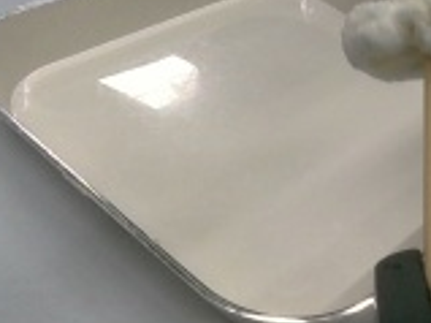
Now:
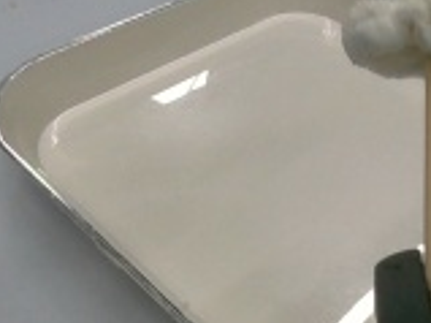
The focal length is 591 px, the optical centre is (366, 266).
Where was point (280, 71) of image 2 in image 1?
[258, 37]
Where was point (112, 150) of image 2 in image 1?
[88, 103]
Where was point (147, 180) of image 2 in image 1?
[122, 130]
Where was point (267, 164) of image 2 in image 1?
[242, 118]
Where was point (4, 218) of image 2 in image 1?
out of view
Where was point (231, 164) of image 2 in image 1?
[207, 117]
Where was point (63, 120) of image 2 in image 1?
[41, 75]
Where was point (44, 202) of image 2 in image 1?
[19, 148]
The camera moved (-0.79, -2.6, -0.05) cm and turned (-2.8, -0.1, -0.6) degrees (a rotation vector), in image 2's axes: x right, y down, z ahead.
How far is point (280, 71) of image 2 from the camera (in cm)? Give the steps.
Match in image 1: (258, 37)
Lens distortion: small
With the camera's turn undone = (258, 37) rotated by (2.8, 0.1, 0.6) degrees = (259, 2)
Shift in y = 2 − 71 = -69 px
Pixels from centre = 2 − 266 = -264 px
Depth = (focal length × move down − pixels from centre × move ahead) ÷ shift = (591 × (-2.6) − (-264) × (-0.05)) ÷ (-69) = (-1536.6 − 13.2) ÷ (-69) = -1549.8 ÷ (-69) = 22.5 cm
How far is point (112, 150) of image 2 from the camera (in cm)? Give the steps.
Match in image 1: (88, 103)
Lens distortion: small
With the camera's turn undone = (88, 103) rotated by (2.8, 0.1, 0.6) degrees = (87, 69)
Shift in y = 69 − 150 = -81 px
Pixels from centre = 69 − 266 = -197 px
Depth = (focal length × move down − pixels from centre × move ahead) ÷ shift = (591 × (-2.6) − (-197) × (-0.05)) ÷ (-81) = (-1536.6 − 9.85) ÷ (-81) = -1546.45 ÷ (-81) = 19.1 cm
